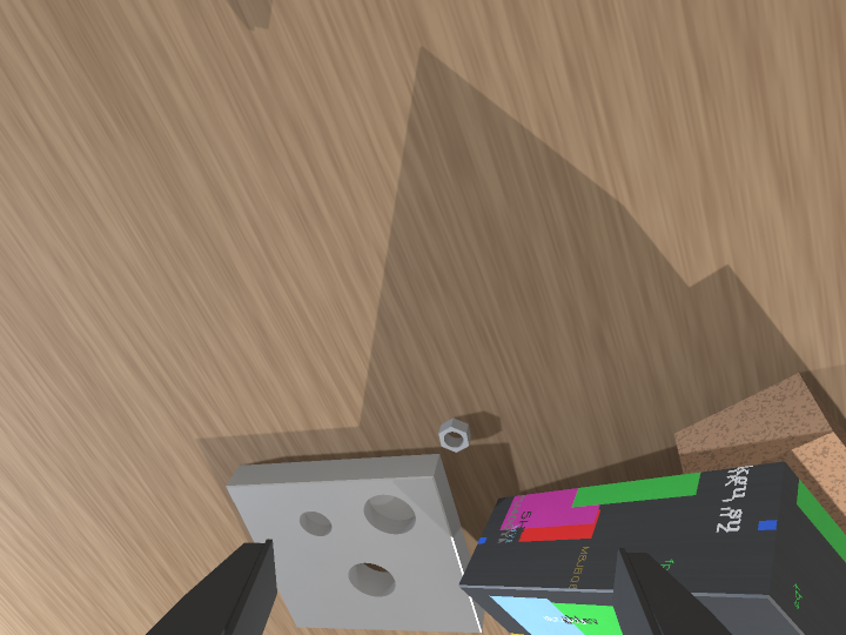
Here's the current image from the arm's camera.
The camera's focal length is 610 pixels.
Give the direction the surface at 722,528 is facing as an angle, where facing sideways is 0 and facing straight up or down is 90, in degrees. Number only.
0
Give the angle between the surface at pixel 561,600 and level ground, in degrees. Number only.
22
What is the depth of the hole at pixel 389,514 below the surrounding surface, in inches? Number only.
0.3
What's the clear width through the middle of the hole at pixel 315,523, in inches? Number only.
0.5
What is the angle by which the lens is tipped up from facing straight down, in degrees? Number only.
31
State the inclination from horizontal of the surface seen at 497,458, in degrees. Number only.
0
